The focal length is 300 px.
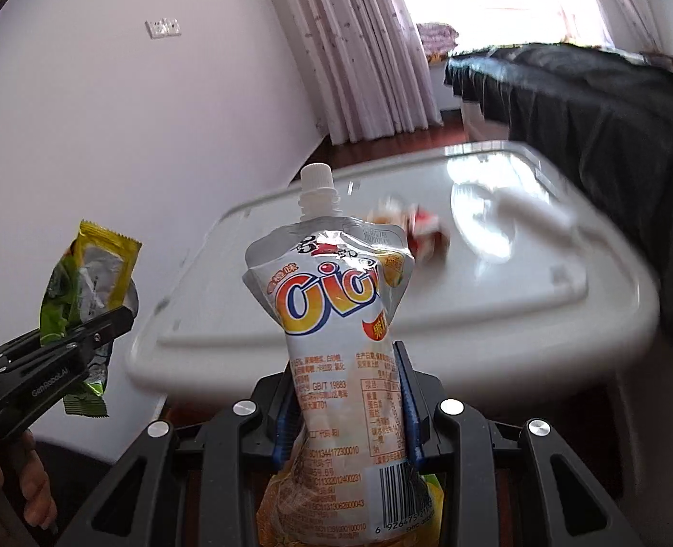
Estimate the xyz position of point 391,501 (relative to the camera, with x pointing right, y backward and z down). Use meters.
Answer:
(0.014, -0.061, 0.061)

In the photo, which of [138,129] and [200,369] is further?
[138,129]

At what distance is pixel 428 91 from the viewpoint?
1.68m

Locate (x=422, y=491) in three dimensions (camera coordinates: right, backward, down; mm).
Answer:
(25, -67, 64)

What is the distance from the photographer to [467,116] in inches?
47.33

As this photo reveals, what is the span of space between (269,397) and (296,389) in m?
0.01

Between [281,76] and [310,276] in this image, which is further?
[281,76]

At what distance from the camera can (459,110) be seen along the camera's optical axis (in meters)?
1.81

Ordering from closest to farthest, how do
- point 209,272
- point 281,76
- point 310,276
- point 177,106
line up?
point 310,276 → point 209,272 → point 177,106 → point 281,76

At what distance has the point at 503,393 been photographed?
170 mm

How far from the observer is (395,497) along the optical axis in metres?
0.06

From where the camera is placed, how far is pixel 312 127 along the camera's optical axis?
188.4 centimetres

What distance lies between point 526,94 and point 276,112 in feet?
4.31

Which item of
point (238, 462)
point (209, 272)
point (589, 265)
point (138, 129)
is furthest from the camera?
point (138, 129)

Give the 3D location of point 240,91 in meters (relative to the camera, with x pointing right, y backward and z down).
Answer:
(-0.435, -1.090, -0.813)

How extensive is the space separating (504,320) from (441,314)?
55 millimetres

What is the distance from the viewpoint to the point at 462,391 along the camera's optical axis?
0.18 metres

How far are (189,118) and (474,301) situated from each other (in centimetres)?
100.3

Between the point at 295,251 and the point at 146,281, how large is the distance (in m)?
0.73

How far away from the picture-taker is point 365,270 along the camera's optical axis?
0.307 feet

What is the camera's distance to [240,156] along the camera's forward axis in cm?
109.7

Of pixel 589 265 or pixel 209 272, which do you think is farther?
pixel 209 272

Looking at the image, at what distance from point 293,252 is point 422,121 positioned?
6.961ft
